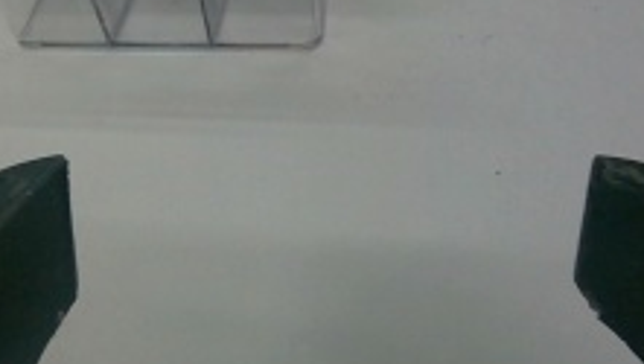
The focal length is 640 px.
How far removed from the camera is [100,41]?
0.810 feet

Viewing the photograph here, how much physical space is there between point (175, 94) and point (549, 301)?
0.469 ft

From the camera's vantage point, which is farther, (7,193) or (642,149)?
(642,149)

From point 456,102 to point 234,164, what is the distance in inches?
3.17

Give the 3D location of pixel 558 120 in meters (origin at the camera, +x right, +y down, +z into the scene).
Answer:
(0.079, -0.021, 0.221)

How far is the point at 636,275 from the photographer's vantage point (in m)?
0.090

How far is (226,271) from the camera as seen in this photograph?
190mm

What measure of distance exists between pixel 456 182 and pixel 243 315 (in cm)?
8.0

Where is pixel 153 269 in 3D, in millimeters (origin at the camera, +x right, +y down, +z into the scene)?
(-52, 27, 191)

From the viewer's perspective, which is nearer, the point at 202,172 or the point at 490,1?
the point at 202,172

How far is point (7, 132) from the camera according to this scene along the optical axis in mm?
223

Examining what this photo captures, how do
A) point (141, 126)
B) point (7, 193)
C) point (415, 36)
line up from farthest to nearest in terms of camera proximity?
1. point (415, 36)
2. point (141, 126)
3. point (7, 193)

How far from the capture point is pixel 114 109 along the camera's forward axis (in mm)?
228

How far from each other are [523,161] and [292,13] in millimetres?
97

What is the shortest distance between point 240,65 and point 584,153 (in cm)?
12.4

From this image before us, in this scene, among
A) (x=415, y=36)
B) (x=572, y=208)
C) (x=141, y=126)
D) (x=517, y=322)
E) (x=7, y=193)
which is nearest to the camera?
(x=7, y=193)

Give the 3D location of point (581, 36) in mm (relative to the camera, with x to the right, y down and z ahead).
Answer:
(97, -55, 244)

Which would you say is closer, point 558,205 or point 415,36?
point 558,205

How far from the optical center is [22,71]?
241 millimetres

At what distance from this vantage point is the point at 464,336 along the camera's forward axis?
179 mm

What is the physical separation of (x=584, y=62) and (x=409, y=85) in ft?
0.210

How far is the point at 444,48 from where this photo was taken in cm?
24.2

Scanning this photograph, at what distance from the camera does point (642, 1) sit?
0.832 ft
